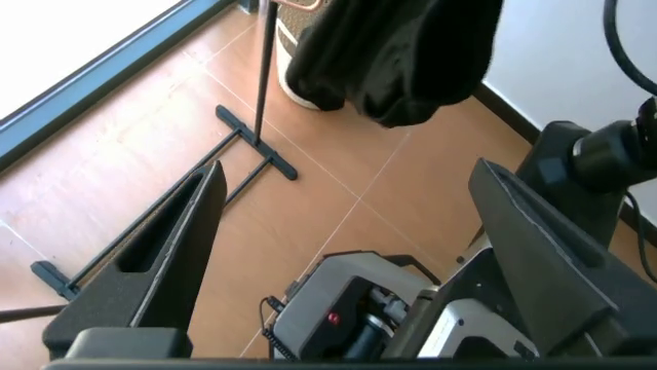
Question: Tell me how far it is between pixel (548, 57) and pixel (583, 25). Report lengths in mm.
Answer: 156 mm

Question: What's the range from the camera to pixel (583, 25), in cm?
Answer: 113.0 cm

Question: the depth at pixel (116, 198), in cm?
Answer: 113.7 cm

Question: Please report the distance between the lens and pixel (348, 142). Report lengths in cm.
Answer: 139.4 cm

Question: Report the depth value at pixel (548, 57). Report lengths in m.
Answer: 1.277 m

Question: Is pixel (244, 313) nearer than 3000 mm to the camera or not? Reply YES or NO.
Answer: YES

